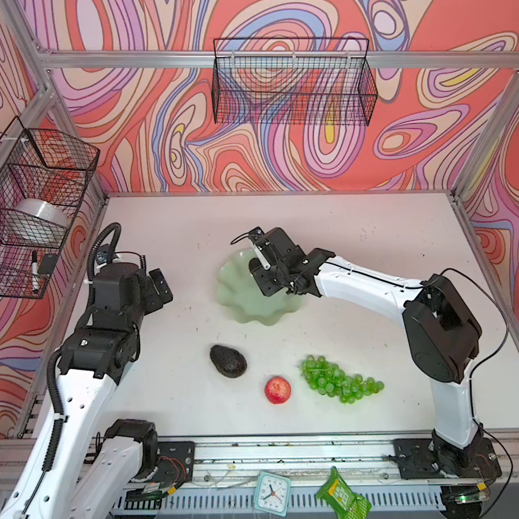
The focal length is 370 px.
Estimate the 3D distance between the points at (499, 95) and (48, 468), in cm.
124.2
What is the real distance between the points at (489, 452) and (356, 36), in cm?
96.5
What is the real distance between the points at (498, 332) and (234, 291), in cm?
67.6
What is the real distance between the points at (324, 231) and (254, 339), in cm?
40.0
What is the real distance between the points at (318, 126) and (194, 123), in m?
0.36
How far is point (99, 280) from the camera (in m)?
0.54
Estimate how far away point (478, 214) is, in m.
1.19
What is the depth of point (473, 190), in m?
1.22
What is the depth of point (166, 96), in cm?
101.4
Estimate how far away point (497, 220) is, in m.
1.09
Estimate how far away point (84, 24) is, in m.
0.87
